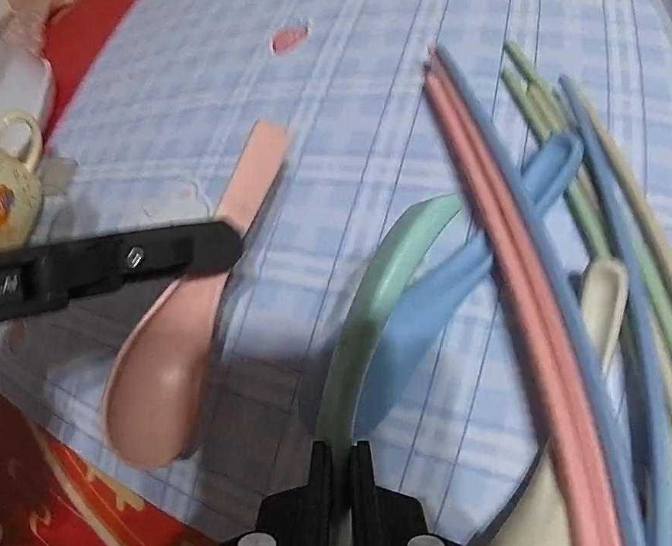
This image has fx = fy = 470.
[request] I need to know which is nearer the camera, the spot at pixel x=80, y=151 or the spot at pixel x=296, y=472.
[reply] spot at pixel x=296, y=472
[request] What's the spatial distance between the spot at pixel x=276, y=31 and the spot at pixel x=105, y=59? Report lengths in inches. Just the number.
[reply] 8.2
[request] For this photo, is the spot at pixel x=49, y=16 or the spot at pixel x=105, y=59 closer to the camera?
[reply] spot at pixel x=105, y=59
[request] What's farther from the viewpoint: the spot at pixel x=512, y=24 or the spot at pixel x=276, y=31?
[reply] spot at pixel x=276, y=31
